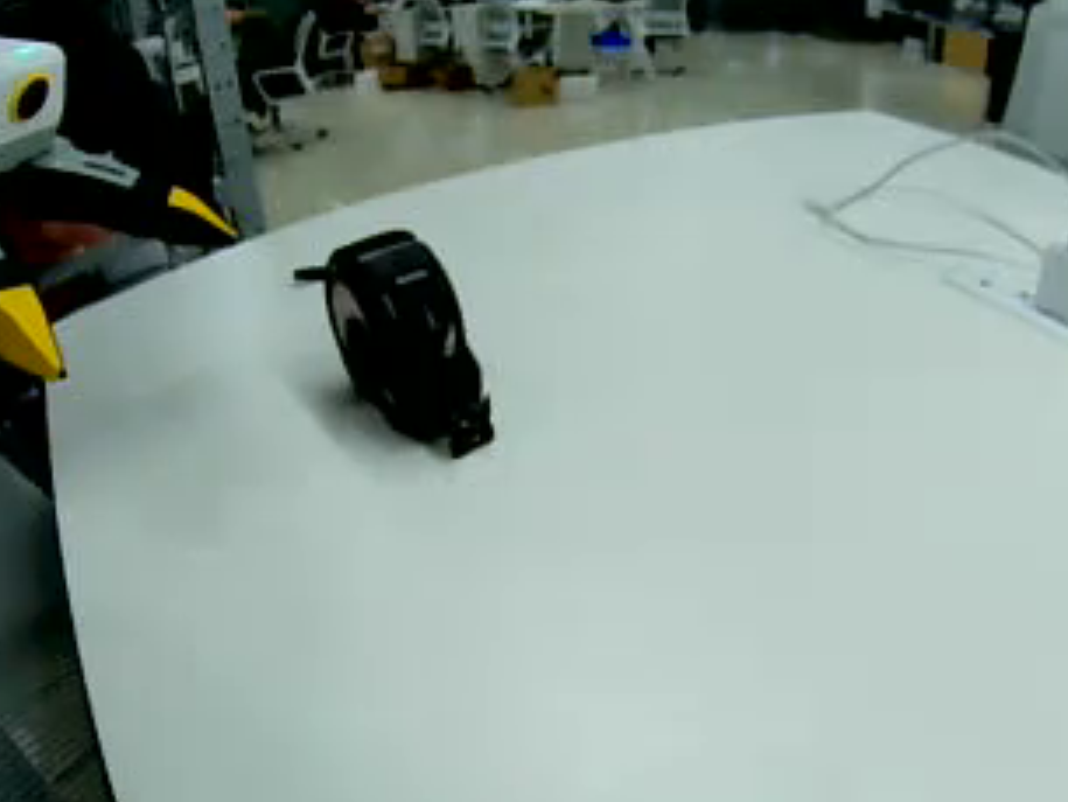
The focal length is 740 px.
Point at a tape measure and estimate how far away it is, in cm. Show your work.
Position in the image: (407, 330)
Opposite edges: (353, 244), (467, 453)
Apparent span = √((467 - 353)² + (453 - 244)²) = 238 px
Actual span ≈ 10.9 cm
Distance from the camera = focal length · actual span / apparent span = 740 · 10.9 / 238 = 33.9 cm
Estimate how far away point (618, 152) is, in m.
0.723
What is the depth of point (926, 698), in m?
0.216
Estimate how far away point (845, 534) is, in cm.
27.9
